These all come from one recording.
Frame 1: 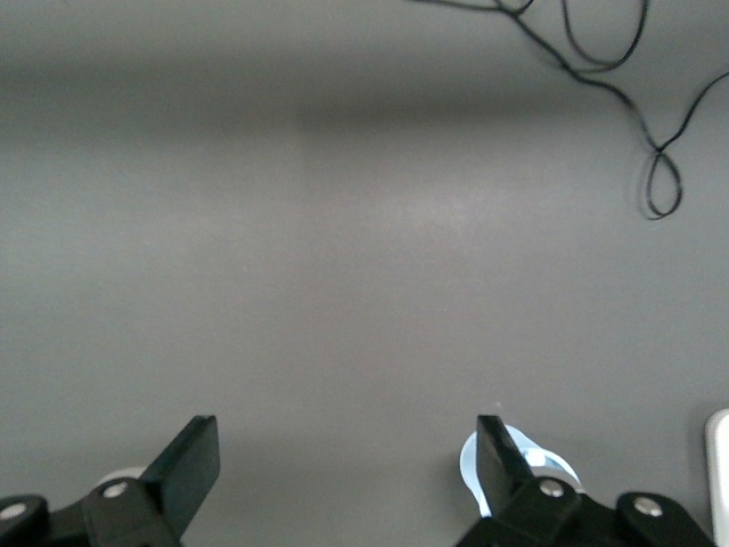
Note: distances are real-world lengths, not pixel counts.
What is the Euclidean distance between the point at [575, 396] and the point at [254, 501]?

~361 mm

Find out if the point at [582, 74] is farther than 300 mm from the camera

yes

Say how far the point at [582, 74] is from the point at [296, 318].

~419 mm

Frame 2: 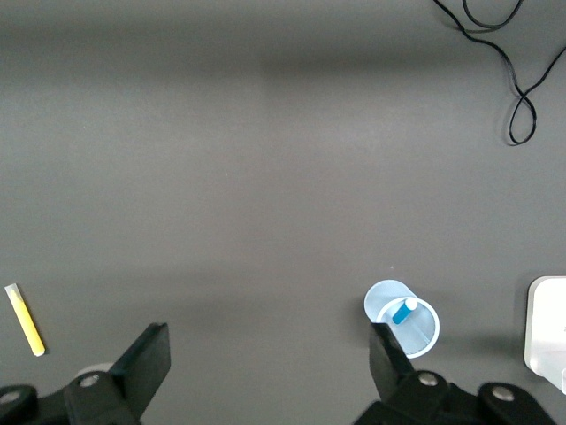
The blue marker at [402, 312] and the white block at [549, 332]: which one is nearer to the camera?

the blue marker

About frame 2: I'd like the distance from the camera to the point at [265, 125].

~537 mm

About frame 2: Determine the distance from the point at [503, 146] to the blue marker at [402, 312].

~305 mm

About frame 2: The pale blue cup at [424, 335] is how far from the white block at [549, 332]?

~243 mm

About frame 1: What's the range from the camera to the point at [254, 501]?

~462 mm

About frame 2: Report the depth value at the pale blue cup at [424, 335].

~490 mm

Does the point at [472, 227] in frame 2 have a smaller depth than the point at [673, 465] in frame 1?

no

